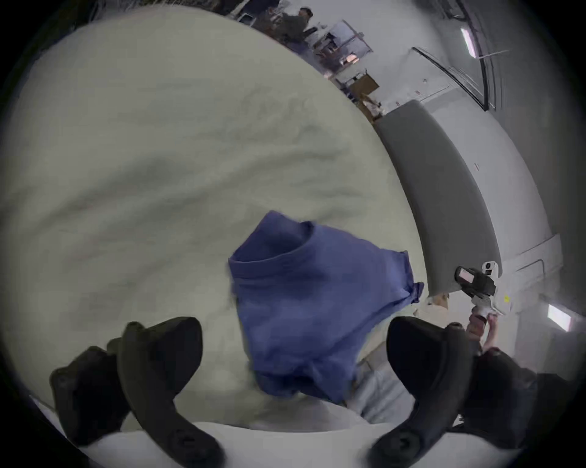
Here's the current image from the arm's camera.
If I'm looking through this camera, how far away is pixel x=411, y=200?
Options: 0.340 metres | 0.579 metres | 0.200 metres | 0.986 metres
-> 0.986 metres
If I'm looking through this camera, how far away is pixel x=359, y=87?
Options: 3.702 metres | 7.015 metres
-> 3.702 metres
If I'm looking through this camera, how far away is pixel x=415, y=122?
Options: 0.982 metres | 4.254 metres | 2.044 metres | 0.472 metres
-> 0.982 metres
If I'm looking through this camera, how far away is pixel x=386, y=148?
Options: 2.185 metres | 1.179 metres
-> 1.179 metres
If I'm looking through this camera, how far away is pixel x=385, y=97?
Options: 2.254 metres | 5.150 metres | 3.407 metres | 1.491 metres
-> 5.150 metres
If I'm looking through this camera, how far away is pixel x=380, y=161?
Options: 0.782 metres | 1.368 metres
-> 0.782 metres
